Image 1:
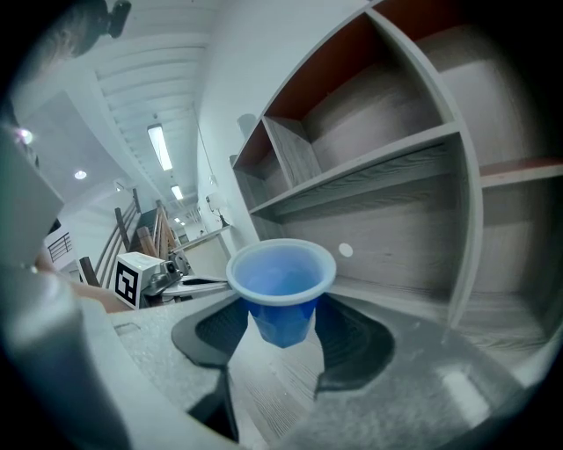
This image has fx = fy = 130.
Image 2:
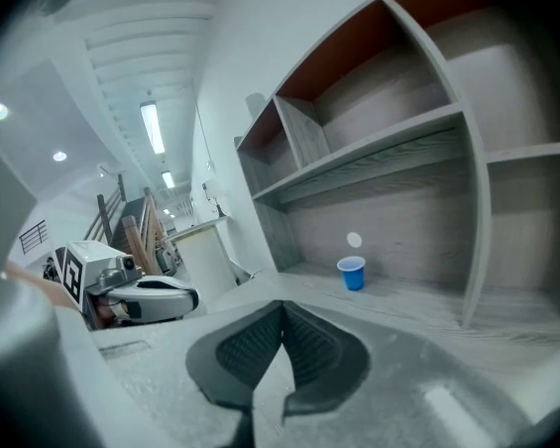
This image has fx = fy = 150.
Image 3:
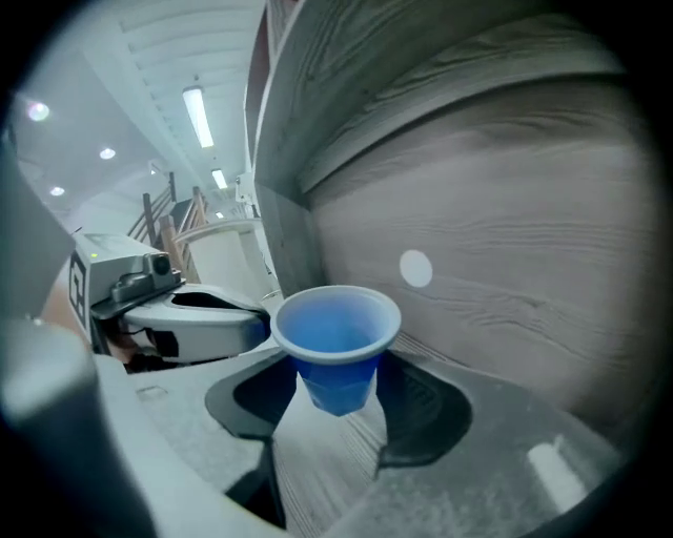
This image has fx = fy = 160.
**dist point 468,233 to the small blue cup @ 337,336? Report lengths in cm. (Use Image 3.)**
14.7 cm

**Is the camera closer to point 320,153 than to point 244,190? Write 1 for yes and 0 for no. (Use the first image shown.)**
1

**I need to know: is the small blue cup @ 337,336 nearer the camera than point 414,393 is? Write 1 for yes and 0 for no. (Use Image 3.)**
0

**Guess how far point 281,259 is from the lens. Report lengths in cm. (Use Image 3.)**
40.7 cm

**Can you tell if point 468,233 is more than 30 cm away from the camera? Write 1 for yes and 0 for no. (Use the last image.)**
0

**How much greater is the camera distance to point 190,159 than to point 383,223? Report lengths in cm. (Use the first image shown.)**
221.3 cm

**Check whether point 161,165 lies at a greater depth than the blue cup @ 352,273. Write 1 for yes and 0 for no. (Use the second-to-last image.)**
1

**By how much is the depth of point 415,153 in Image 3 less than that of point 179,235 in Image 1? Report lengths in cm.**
354.6 cm

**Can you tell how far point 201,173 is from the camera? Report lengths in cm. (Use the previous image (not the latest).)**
206.6 cm

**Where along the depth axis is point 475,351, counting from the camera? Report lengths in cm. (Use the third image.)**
13.4 cm

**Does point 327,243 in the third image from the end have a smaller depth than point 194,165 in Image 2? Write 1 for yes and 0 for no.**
1

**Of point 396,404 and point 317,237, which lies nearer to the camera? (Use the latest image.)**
Point 396,404

